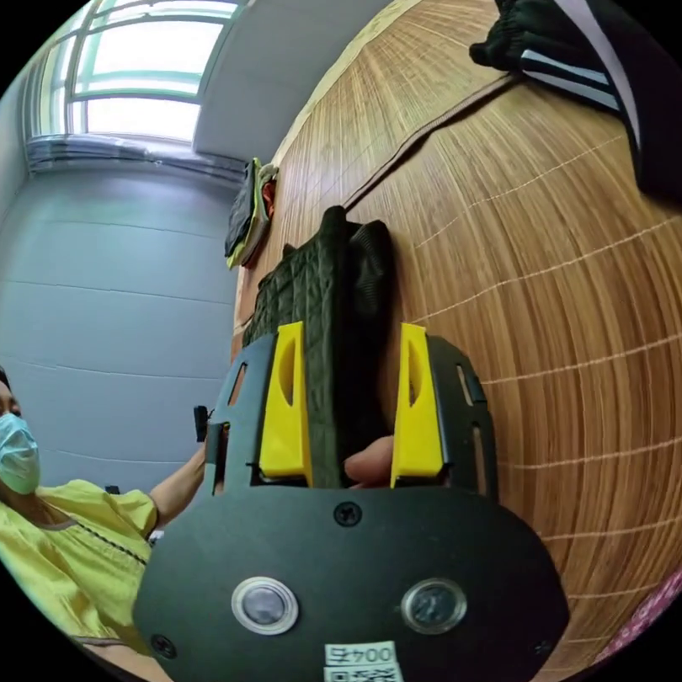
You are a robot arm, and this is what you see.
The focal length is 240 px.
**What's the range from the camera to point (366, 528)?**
Depth: 4.2 centimetres.

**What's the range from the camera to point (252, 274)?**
Depth: 65.3 centimetres.

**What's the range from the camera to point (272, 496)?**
Depth: 4.9 centimetres.

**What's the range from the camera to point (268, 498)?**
Depth: 4.8 centimetres.

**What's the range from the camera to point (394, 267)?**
Depth: 21.3 centimetres.

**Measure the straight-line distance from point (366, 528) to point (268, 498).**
Somewhere around 2.4 centimetres.

